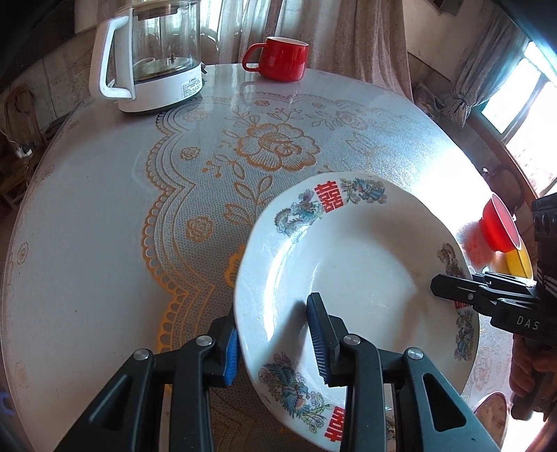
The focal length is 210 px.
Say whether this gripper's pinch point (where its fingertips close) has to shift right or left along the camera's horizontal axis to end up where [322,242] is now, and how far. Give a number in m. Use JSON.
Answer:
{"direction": "right", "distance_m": 0.032}

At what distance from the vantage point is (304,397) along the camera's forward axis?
82 mm

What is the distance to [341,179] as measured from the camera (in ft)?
0.496

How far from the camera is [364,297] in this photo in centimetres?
14.1

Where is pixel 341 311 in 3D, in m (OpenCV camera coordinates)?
(0.043, 0.046, 0.134)

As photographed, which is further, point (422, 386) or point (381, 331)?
point (381, 331)

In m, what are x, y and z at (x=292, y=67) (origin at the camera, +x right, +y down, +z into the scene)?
(0.029, -0.319, 0.292)

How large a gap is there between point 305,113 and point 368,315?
268 mm

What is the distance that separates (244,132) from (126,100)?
16.7cm

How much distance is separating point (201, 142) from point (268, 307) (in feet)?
0.592

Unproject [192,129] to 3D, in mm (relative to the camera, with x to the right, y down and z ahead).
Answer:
(-95, -129, 204)

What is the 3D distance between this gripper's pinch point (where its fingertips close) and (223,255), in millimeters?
46

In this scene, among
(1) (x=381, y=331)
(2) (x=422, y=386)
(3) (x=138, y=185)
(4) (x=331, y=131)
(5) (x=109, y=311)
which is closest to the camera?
(2) (x=422, y=386)

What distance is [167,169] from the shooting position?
0.560 feet

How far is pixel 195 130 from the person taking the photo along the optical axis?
20.3 cm

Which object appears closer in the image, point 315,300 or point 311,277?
point 315,300

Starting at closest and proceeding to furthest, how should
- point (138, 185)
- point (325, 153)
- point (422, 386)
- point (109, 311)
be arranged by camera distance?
point (422, 386) < point (109, 311) < point (138, 185) < point (325, 153)

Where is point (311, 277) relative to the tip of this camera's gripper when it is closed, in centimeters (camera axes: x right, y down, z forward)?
(2.3, -1.2, 0.6)

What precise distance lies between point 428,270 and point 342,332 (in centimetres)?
12.7

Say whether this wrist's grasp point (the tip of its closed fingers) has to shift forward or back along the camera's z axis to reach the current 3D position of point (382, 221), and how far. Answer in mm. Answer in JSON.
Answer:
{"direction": "forward", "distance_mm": 31}

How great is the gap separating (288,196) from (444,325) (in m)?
0.177

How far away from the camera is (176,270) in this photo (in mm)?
132

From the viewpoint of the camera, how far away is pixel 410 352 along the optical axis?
6.4cm

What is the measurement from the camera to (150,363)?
61 mm

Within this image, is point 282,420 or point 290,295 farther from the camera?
point 290,295

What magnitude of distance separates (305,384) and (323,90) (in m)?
0.445

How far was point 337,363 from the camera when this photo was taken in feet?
0.227
